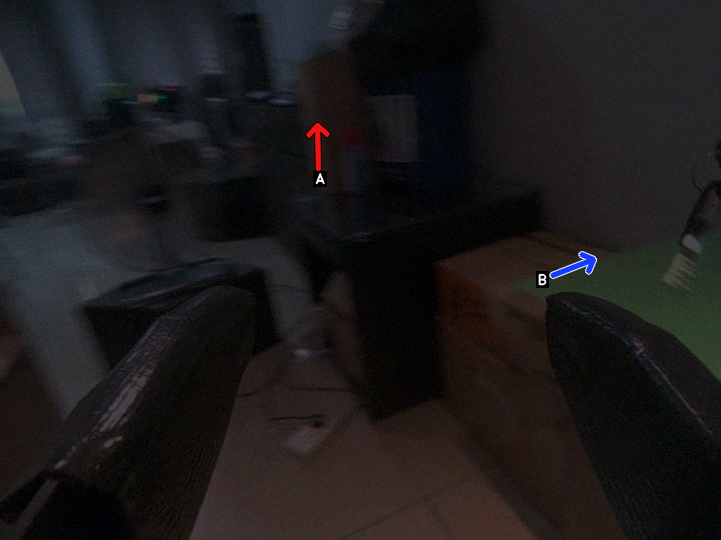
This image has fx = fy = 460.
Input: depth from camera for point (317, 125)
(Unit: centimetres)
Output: about 109.6 centimeters
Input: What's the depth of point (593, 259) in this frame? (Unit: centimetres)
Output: about 86.8 centimeters
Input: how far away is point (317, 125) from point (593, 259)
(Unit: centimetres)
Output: about 67.5 centimeters
